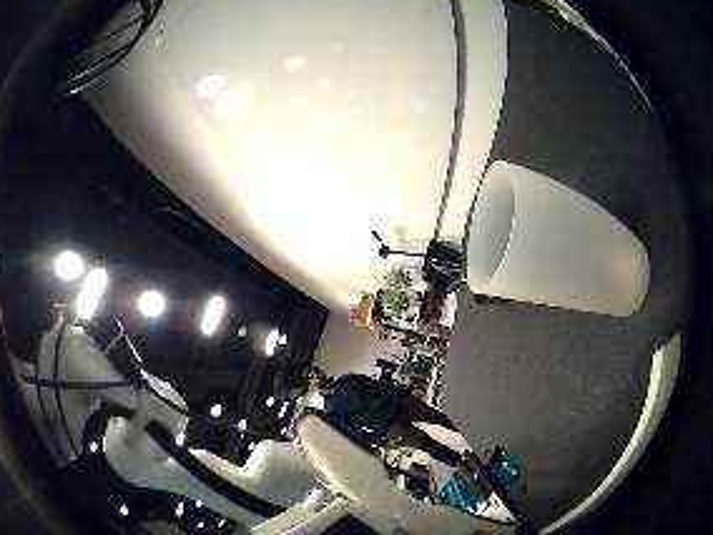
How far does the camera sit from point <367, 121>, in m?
I'd say 0.655 m.

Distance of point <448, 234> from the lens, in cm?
Depth: 118.1 cm.

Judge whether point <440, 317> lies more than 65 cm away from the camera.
Yep.

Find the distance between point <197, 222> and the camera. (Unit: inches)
That's 83.4 in.

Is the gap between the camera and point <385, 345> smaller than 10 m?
Yep.

